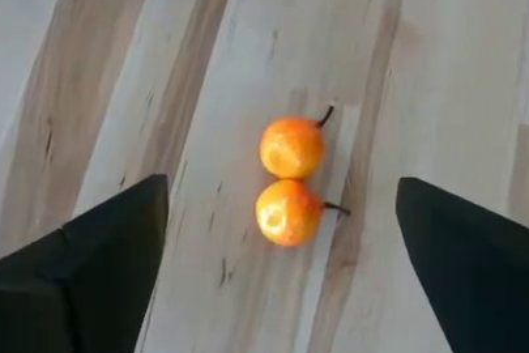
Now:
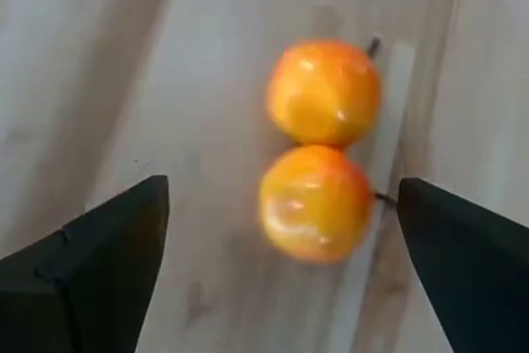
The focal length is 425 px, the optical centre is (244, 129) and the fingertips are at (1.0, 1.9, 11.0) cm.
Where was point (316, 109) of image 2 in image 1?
[285, 160]
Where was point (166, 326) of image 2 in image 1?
[202, 287]
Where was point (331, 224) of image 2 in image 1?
[294, 225]
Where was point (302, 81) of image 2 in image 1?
[276, 144]
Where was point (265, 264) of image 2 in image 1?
[264, 249]
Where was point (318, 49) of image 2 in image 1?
[285, 124]
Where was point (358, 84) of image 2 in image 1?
[308, 145]
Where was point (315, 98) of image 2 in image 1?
[284, 154]
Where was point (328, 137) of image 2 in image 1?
[293, 175]
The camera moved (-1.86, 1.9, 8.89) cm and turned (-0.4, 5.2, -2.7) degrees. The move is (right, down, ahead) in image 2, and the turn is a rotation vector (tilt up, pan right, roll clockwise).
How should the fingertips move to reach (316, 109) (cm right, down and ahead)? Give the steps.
In image 1: (285, 160)
Lens distortion: small
With the camera's turn undone = (285, 160) rotated by (0.4, -5.2, 2.7) degrees = (245, 158)
Parallax in x = 245 − 316 = -71 px
Pixels from centre = 245 − 244 = 1 px
Depth = (focal length × move right − pixels from centre × move ahead) / parallax = (425 × (-1.86) − 1 × 8.89) / (-71) = (-790.5 − 8.89) / (-71) = -799.39 / (-71) = 11.3 cm
Right of the camera = (x − centre x) × depth / focal length = (316 − 244) × 11.3 / 425 = 1.9 cm
Down from the camera = (y − centre y) × depth / focal length = (109 − 129) × 11.3 / 425 = -0.5 cm
Offset = (right, down, depth) − fingertips = (1.9, -0.5, 11.3) − (1.0, 1.9, 11.0) = (0.9, -2.4, 0.3) cm
Between the fingers? no
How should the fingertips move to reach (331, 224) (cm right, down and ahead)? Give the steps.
In image 1: (294, 225)
Lens distortion: small
With the camera's turn undone = (294, 225) rotated by (0.4, -5.2, 2.7) degrees = (251, 223)
Parallax in x = 251 − 331 = -80 px
Pixels from centre = 251 − 244 = 7 px
Depth = (focal length × move right − pixels from centre × move ahead) / parallax = (425 × (-1.86) − 7 × 8.89) / (-80) = (-790.5 − 62.23) / (-80) = -852.73 / (-80) = 10.7 cm
Right of the camera = (x − centre x) × depth / focal length = (331 − 244) × 10.7 / 425 = 2.2 cm
Down from the camera = (y − centre y) × depth / focal length = (224 − 129) × 10.7 / 425 = 2.4 cm
Offset = (right, down, depth) − fingertips = (2.2, 2.4, 10.7) − (1.0, 1.9, 11.0) = (1.2, 0.5, -0.3) cm
Between the fingers? yes
